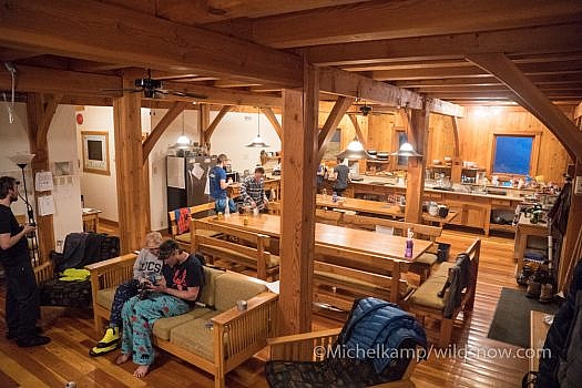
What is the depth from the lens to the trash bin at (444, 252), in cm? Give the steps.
Edges: (442, 242), (442, 262)
Real span across the line of sight ~ 28.9 cm
Apparent span = 262 - 242 = 20 px
Focal length ~ 410 px
Distance from the camera = focal length * real span / apparent span = 410 * 28.9 / 20 = 592.5 cm
